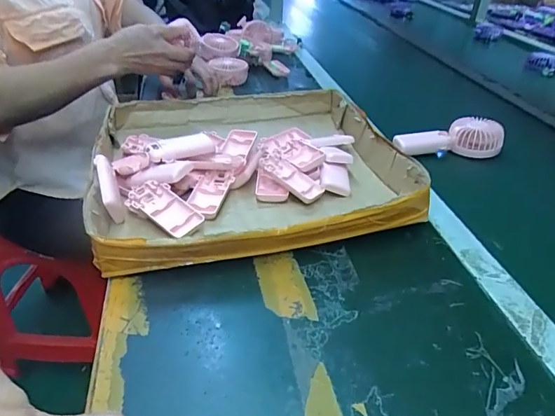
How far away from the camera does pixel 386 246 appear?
1.767 ft

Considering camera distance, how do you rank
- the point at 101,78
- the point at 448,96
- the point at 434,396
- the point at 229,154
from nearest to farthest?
the point at 434,396 → the point at 229,154 → the point at 101,78 → the point at 448,96

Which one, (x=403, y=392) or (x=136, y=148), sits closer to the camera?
(x=403, y=392)

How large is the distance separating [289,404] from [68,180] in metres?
0.692

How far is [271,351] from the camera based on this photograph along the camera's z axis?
391mm

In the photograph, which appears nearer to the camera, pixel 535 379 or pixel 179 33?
pixel 535 379

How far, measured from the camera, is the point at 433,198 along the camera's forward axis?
0.619 metres

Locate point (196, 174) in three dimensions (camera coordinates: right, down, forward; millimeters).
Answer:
(-113, -46, 597)

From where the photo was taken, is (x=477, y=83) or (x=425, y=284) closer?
(x=425, y=284)

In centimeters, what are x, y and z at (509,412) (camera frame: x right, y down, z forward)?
(19.3, 17.0, 35.5)

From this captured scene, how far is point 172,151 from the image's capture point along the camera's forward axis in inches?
22.96

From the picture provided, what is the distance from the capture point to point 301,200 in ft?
1.893

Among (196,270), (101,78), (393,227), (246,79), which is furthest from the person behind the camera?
(246,79)

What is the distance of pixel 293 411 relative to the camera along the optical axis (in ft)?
1.133

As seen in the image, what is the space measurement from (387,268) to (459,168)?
364 millimetres

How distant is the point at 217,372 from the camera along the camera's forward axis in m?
0.374

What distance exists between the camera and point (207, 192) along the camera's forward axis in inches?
22.82

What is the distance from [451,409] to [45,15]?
2.717 feet

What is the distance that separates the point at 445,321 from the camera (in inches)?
16.96

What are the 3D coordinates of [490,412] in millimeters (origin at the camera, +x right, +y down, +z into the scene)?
(177, 169, 355)

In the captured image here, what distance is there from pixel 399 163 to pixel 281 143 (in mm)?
201

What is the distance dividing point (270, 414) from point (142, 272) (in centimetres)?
20.4

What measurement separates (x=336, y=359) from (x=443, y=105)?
3.872ft
